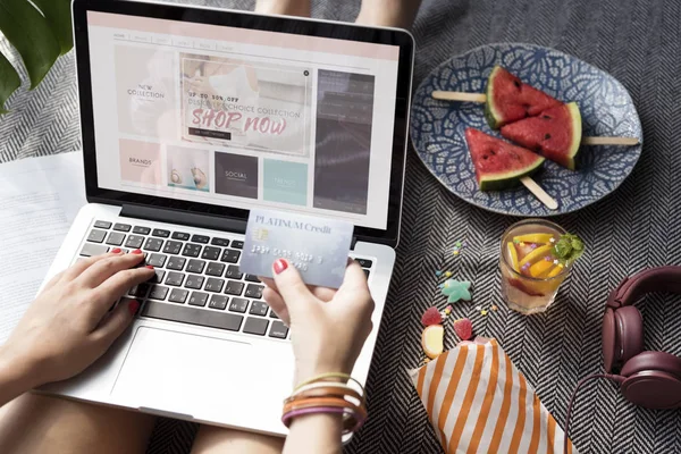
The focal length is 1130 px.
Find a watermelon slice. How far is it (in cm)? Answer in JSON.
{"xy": [549, 134], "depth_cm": 126.1}
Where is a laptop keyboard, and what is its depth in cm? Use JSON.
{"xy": [193, 279], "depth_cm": 110.7}
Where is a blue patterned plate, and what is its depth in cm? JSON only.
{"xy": [554, 82], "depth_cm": 133.6}
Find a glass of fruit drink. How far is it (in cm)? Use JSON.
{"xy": [536, 263], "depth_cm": 115.0}
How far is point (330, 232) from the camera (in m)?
0.993
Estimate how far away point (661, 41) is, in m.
1.409
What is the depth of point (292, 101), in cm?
107.9
